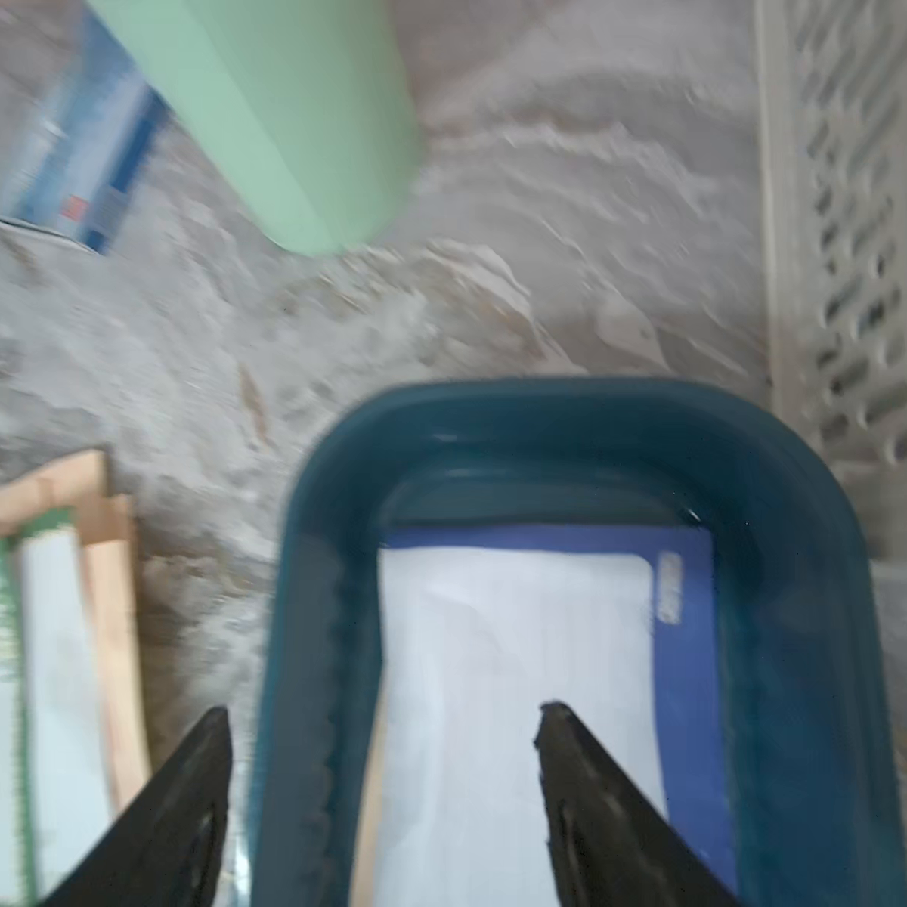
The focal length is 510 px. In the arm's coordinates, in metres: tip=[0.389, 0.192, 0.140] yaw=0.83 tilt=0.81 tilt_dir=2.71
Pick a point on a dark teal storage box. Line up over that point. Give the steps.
Dark teal storage box: pixel (568, 448)
Where the gripper would land: (484, 671)
Error right in the image ≈ 0.040 m
Error up in the image ≈ 0.080 m
Image right, in the arm's axes = (cos(yaw), sin(yaw)) = (cos(0.83), sin(0.83)) = (0.675, 0.738)
Image up, in the arm's axes = (-sin(yaw), cos(yaw)) = (-0.738, 0.675)
Move = error right × image right + error up × image up = 0.040 × (0.675, 0.738) + 0.080 × (-0.738, 0.675) = (-0.032, 0.084) m
New position = tip + move = (0.389, 0.192) + (-0.032, 0.084) = (0.357, 0.276) m
Distance to move = √((-0.032)² + 0.084²) = 0.090 m
Lined up to begin with (within 0.02 m)? 0.090 ≥ 0.02, so no
